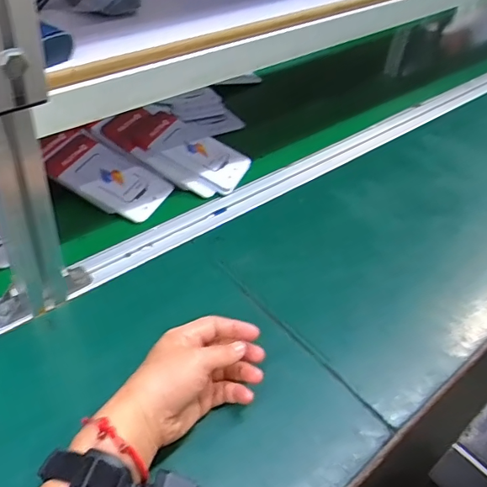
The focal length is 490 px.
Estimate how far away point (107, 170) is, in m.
0.650
